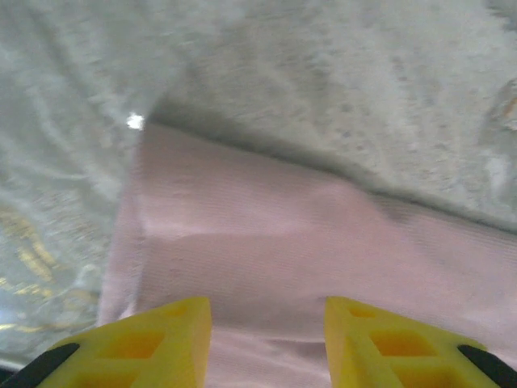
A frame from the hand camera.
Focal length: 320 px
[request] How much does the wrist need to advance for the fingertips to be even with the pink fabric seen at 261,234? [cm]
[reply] 5.2 cm ahead.
